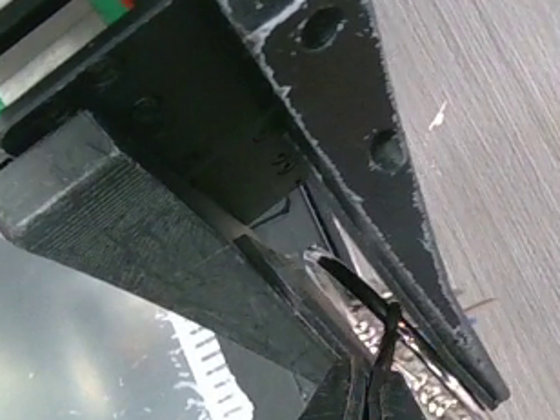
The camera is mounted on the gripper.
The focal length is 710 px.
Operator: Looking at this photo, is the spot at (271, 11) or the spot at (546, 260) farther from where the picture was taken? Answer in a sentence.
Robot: It's the spot at (546, 260).
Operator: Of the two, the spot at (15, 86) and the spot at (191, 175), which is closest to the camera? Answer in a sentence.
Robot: The spot at (15, 86) is closer.
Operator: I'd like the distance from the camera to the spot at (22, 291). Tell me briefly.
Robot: Somewhere near 57.6 centimeters.
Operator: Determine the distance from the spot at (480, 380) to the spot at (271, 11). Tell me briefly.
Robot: approx 10.5 centimeters
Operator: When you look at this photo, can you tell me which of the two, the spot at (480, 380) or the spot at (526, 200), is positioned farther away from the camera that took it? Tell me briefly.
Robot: Probably the spot at (526, 200).
